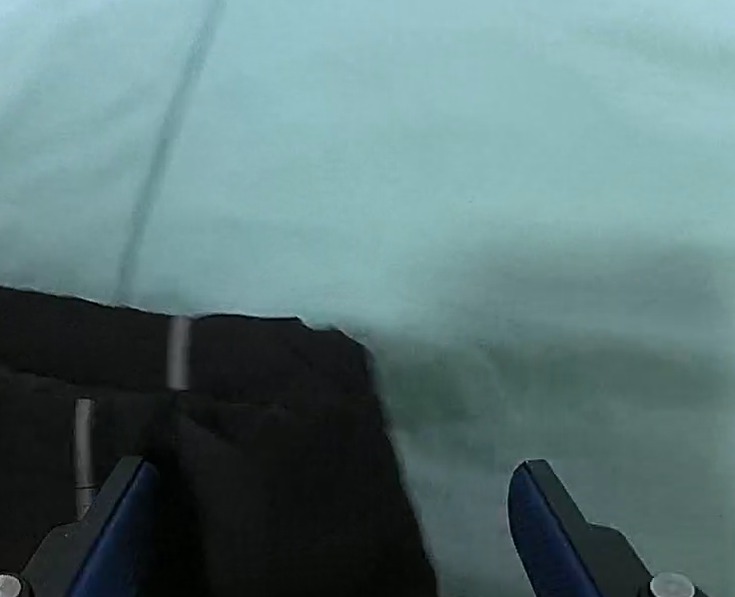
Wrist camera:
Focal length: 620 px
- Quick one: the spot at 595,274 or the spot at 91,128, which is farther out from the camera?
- the spot at 91,128
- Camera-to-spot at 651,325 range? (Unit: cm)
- 19.5 cm
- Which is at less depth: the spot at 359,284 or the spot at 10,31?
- the spot at 359,284
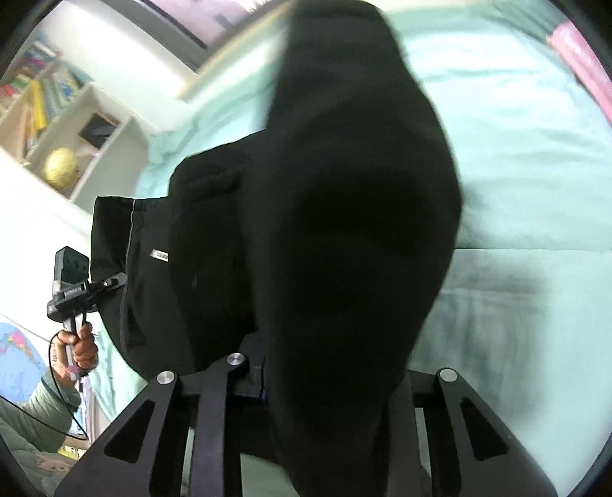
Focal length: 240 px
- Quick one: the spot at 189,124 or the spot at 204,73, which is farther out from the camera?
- the spot at 189,124
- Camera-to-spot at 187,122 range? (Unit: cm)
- 99.0 cm
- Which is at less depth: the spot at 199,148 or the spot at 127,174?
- the spot at 199,148
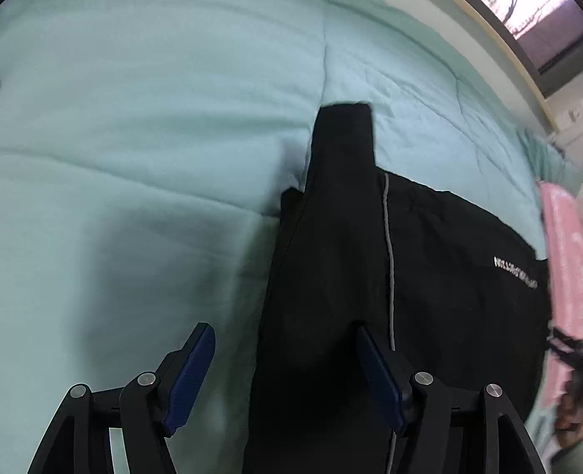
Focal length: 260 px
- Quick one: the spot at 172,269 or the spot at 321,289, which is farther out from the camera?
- the spot at 172,269
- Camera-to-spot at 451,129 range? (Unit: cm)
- 38.7 cm
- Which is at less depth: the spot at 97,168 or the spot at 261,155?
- the spot at 97,168
